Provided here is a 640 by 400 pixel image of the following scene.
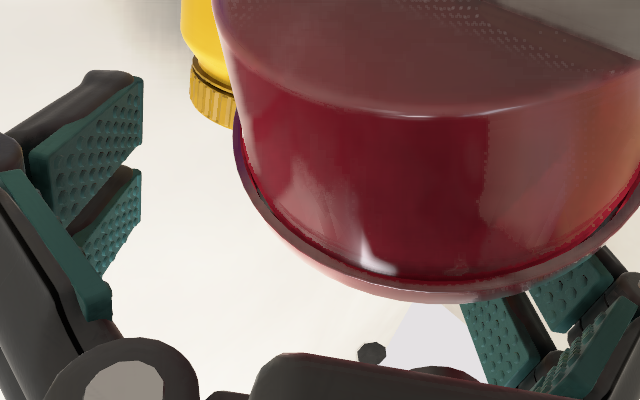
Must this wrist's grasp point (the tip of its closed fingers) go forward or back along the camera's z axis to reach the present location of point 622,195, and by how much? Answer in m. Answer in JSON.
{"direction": "back", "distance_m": 0.051}

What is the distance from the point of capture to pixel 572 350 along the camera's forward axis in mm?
80

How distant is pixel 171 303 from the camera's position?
16.71 inches

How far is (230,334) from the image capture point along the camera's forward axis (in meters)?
0.55

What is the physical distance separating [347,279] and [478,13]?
5.5 cm

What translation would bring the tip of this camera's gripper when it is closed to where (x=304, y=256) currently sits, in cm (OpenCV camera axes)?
(-0.4, 1.4, -4.2)

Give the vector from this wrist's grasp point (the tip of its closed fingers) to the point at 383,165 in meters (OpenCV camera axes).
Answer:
(0.009, -0.004, -0.072)

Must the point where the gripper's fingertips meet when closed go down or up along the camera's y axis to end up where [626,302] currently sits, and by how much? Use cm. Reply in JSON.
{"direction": "down", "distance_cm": 2.3}

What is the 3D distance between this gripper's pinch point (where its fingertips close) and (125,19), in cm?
18.3

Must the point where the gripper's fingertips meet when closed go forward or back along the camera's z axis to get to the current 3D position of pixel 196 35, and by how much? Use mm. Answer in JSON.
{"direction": "forward", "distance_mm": 59}

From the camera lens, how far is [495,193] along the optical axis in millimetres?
65

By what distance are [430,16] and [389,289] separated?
0.05 m

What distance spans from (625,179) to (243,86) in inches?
2.91

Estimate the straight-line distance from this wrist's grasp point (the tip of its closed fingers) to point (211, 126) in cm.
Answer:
21.7

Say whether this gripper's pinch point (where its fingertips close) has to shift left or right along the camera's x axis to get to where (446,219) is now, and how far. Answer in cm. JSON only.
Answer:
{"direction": "right", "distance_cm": 2.1}

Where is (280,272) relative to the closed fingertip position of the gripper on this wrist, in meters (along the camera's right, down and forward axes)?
(-0.052, 0.096, 0.412)

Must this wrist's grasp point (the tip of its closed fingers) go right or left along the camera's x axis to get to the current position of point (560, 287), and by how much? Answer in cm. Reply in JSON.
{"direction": "right", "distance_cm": 5.9}

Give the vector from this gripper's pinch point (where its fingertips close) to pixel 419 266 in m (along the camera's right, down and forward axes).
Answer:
(0.019, 0.015, -0.053)

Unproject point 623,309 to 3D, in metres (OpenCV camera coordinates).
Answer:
(0.061, 0.022, 0.084)

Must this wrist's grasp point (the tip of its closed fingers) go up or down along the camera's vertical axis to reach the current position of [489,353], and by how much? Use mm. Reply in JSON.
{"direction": "down", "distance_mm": 47}
